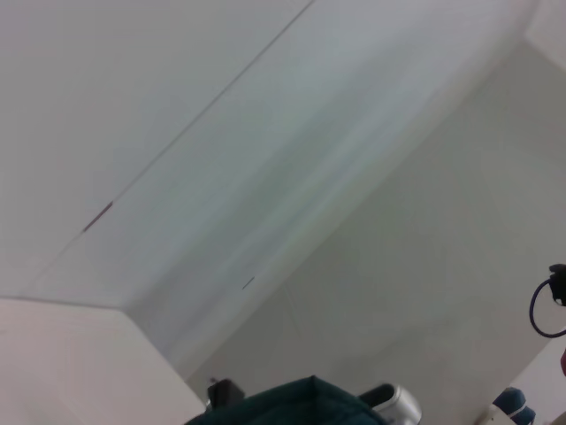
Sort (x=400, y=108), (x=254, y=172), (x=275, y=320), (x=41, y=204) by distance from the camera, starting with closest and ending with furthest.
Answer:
(x=41, y=204) < (x=254, y=172) < (x=400, y=108) < (x=275, y=320)

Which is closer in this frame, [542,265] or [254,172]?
[254,172]

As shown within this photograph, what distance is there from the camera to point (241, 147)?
0.71 m

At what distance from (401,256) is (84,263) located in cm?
108.0

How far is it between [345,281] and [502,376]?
51.2 cm

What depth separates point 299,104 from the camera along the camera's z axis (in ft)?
2.44

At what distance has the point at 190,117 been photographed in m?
0.57

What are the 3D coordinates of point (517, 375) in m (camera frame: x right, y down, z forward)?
(0.670, 0.446, 1.513)

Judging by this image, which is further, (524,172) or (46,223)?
(524,172)

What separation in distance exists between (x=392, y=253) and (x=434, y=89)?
51.5 cm

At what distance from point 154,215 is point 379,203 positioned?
992mm

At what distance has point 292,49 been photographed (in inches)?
24.39

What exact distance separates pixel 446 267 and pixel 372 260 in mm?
210

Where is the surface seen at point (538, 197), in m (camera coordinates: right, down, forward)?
(0.753, -0.050, 1.567)

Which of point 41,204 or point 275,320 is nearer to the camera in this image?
point 41,204

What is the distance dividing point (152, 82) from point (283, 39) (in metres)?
0.18

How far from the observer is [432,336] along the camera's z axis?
152.7cm

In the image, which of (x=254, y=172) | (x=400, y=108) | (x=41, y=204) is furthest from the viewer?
(x=400, y=108)

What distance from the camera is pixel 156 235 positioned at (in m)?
0.72

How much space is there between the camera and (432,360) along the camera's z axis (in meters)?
1.52

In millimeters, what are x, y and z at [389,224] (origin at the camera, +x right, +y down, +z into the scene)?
(326, 26, 1558)

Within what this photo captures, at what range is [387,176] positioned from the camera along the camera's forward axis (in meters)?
1.55

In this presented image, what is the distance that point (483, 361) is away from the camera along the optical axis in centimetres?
152.7
